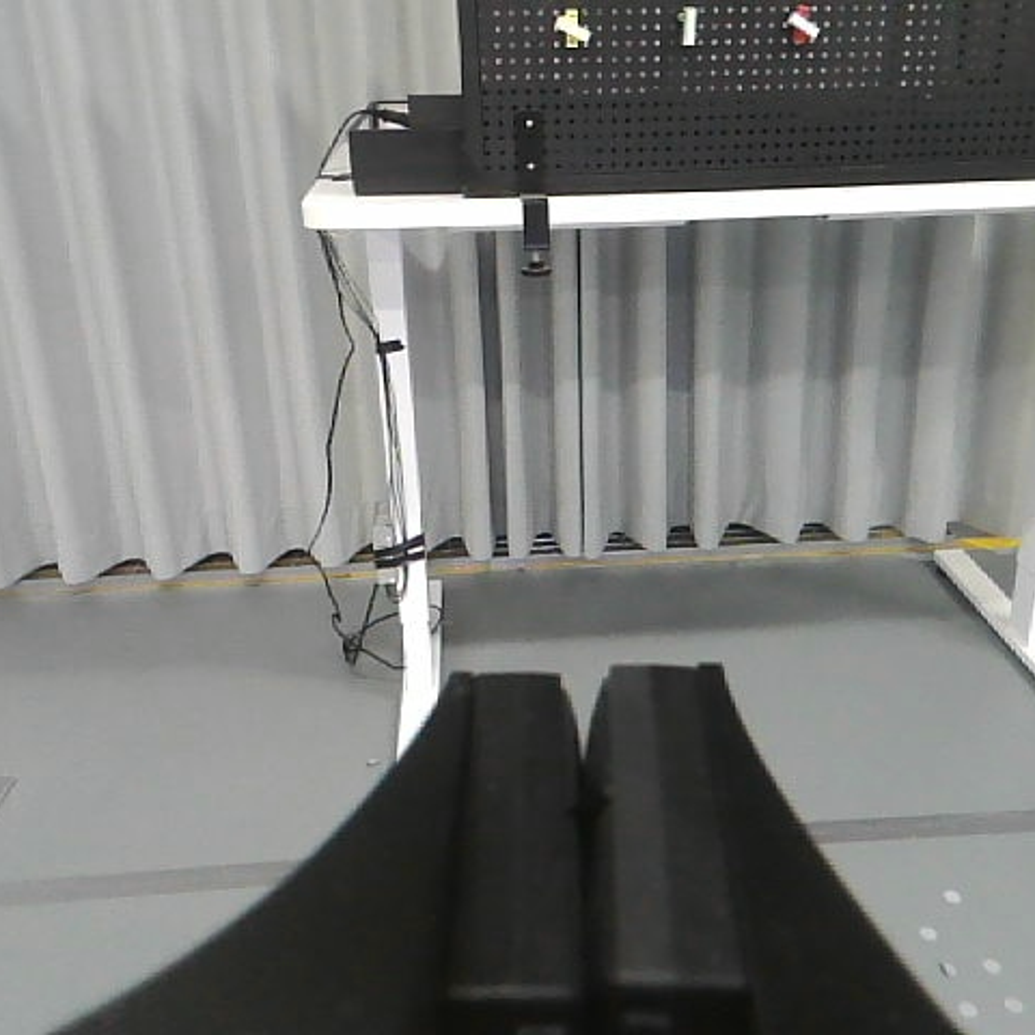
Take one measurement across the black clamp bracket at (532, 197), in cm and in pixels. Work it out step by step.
Real size ≈ 17.6 cm
Opposite edges: (527, 110), (538, 274)
Size in pixels = √((538 - 527)² + (274 - 110)²) = 164 px
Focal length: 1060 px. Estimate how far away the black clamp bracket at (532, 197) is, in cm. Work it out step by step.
Depth = focal length · real size / size in pixels = 1060 · 17.6 / 164 = 113.8 cm
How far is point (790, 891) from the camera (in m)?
0.08
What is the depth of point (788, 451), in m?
2.12
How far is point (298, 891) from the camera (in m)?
0.08
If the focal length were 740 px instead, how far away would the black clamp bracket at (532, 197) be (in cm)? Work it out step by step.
Depth = focal length · real size / size in pixels = 740 · 17.6 / 164 = 79.4 cm
